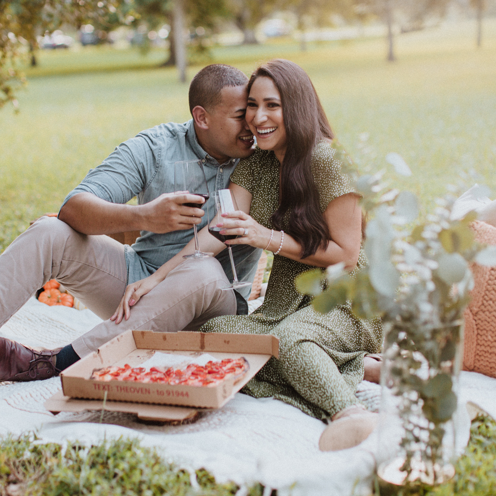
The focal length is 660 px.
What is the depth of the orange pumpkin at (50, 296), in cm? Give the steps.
Endpoints: (38, 297), (60, 297)
Real size ≈ 15.5 cm
Size in pixels = 60 − 38 = 22 px
Depth = focal length × real size ÷ size in pixels = 660 × 15.5 ÷ 22 = 465.0 cm
